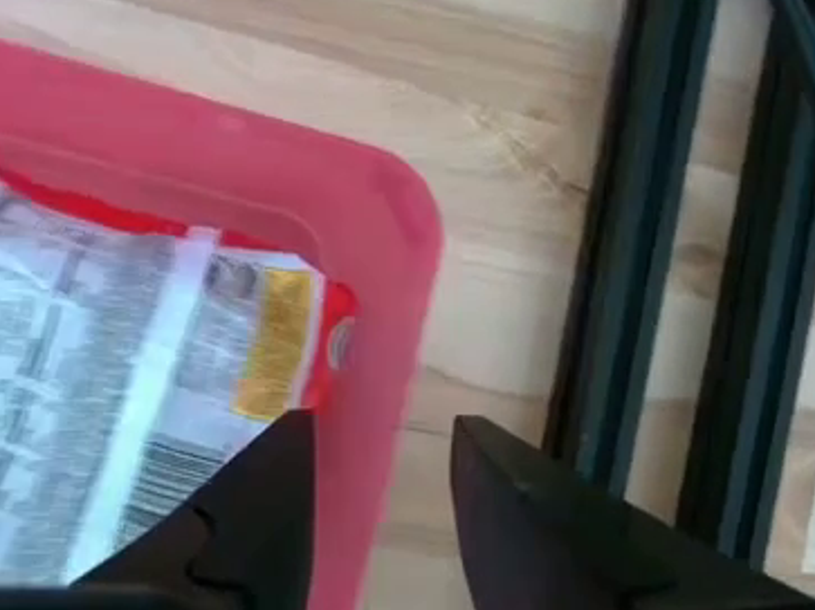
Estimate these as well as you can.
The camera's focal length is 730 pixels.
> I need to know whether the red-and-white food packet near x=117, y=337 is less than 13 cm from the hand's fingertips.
yes
